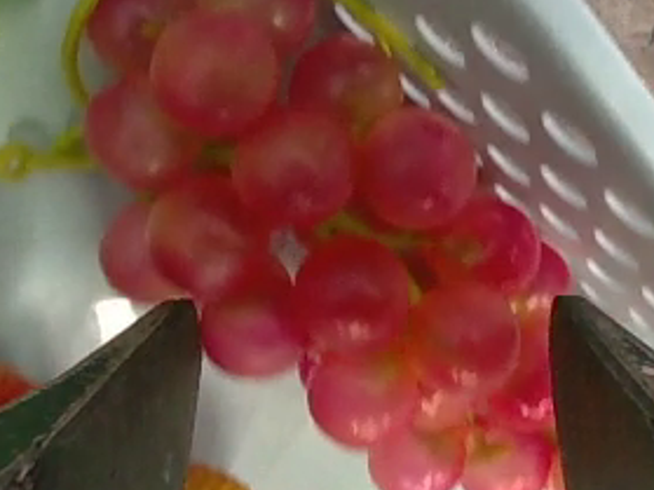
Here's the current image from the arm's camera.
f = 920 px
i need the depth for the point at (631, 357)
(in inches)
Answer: About 4.5 in
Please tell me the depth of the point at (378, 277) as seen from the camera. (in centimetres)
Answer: About 13.4 cm
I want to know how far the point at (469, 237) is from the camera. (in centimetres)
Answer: About 14.5 cm
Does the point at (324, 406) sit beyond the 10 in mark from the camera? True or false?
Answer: False
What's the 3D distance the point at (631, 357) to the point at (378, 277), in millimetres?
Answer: About 38 mm
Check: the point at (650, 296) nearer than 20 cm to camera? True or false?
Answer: True
